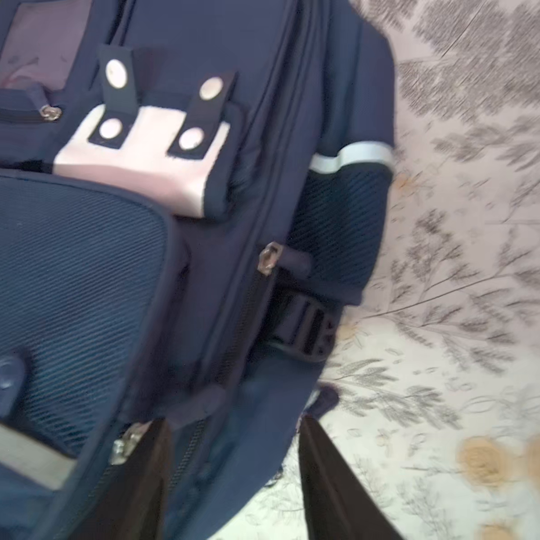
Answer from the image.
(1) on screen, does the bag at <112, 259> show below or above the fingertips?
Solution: In the camera image, the bag at <112, 259> is above the fingertips.
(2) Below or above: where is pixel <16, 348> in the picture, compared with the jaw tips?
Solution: In the picture, pixel <16, 348> is above the jaw tips.
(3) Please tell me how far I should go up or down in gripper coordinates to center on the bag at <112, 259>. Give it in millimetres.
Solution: It's 28 millimetres up.
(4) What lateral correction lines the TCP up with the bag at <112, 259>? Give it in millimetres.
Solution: My estimate is 53 millimetres to the left.
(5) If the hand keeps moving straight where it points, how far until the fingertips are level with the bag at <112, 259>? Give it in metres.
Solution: 0.060 metres in the pointing direction.
